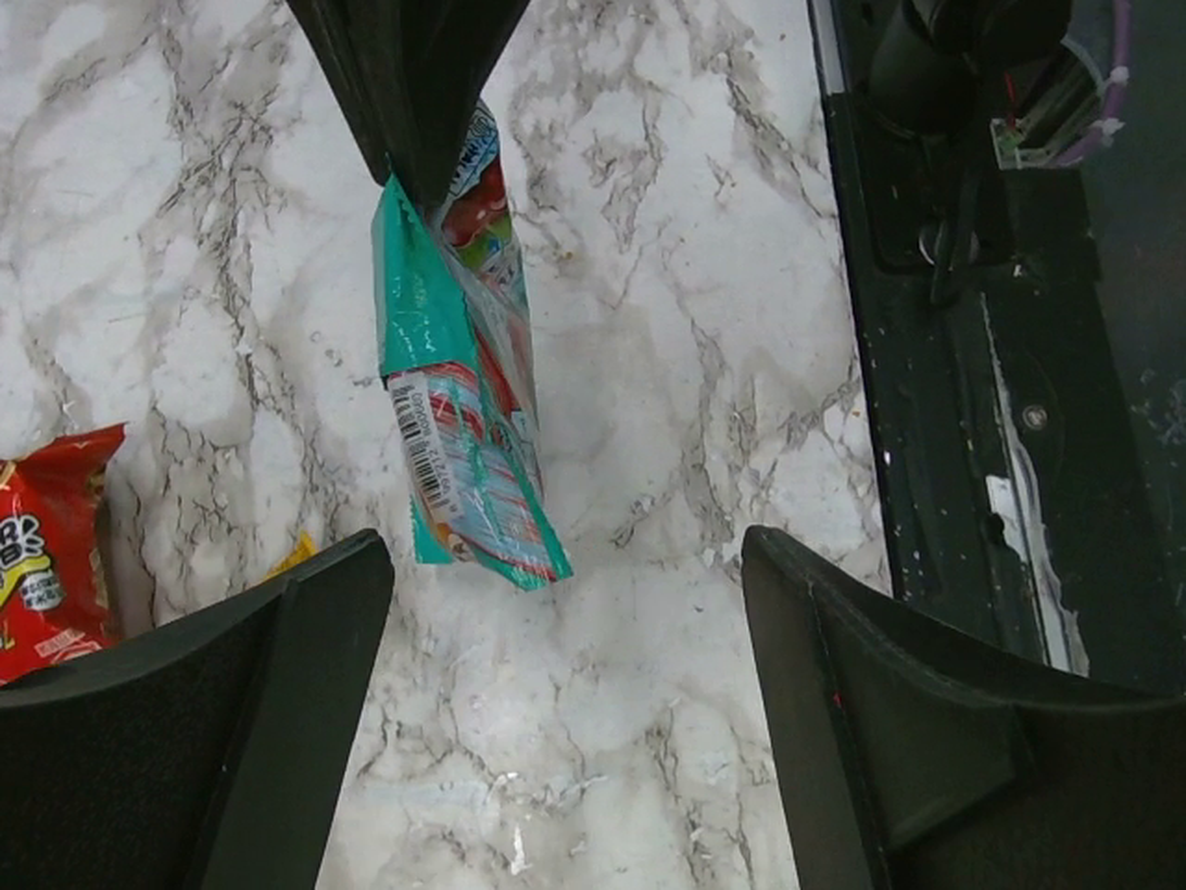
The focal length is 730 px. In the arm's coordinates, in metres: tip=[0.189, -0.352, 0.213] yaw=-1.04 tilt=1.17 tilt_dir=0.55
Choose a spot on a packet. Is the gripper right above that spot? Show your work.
Packet: at (56, 612)
Going straight down, the gripper lands at: (570, 558)
Offset right in the image ≈ -0.204 m
Offset up in the image ≈ -0.002 m
Image right, in the arm's axes = (cos(yaw), sin(yaw)) = (cos(-1.04), sin(-1.04)) = (0.506, -0.862)
Image up, in the arm's axes = (-sin(yaw), cos(yaw)) = (0.862, 0.506)
Move = offset right × image right + offset up × image up = -0.204 × (0.506, -0.862) + (-0.002) × (0.862, 0.506) = (-0.105, 0.175) m
Target = tip + move = (0.189, -0.352) + (-0.105, 0.175) = (0.084, -0.177) m
Length of the move = √((-0.105)² + 0.175²) = 0.204 m
Lined up (within 0.02 m)? 0.204 ≥ 0.02, so no
